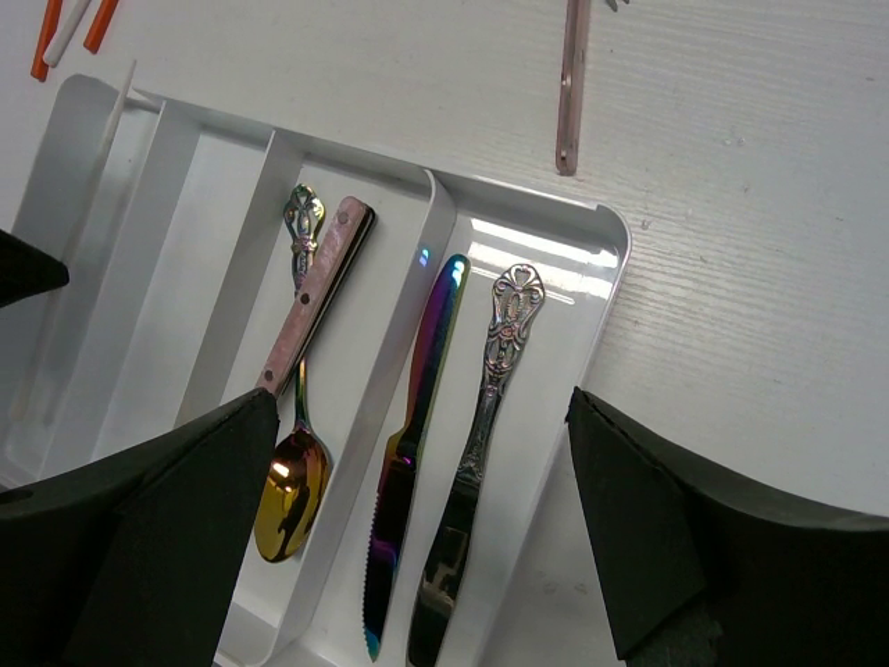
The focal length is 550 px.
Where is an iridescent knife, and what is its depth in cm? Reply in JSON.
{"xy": [439, 316], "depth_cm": 28.5}
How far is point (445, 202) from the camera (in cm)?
27.1
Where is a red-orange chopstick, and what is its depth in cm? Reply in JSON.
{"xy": [50, 28], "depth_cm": 38.7}
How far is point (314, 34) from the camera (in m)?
0.326
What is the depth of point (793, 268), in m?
0.246
